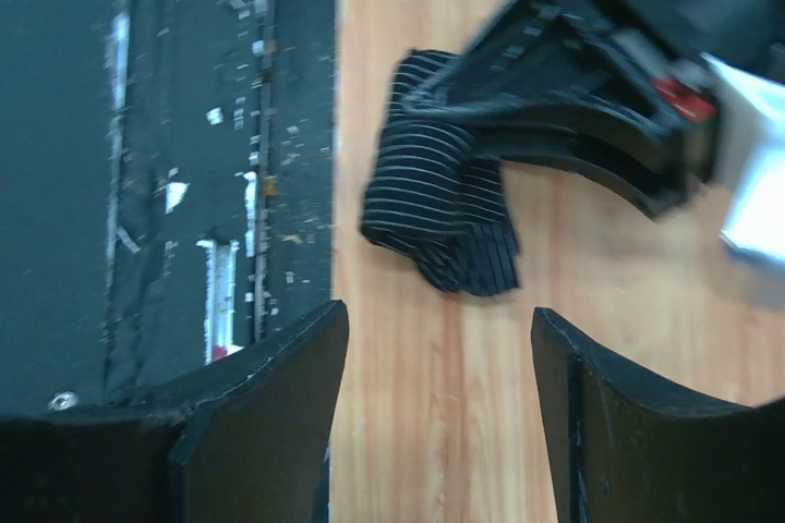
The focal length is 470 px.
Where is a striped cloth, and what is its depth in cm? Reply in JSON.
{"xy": [436, 218], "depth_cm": 21.0}
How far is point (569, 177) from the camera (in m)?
0.27
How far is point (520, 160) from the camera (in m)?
0.22
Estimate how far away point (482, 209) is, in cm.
23.9
